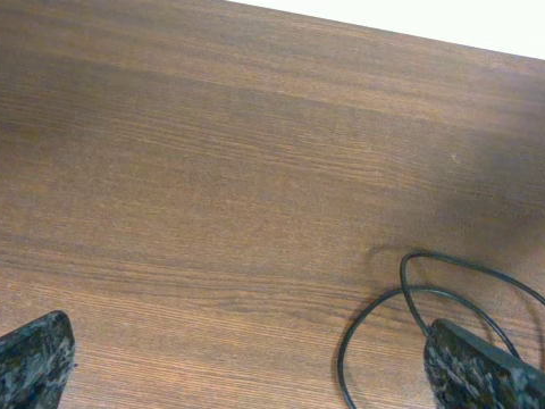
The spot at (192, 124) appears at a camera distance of 44.8 cm.
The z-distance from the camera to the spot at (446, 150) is 48.1 cm.
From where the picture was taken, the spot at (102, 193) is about 40.1 cm away.
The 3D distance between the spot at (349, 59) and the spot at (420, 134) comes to 14.4 cm.
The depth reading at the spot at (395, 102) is 50.0 cm.
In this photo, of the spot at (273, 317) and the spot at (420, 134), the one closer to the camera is the spot at (273, 317).
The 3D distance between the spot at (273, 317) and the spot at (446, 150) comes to 30.8 cm.
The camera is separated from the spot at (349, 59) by 51.6 cm.
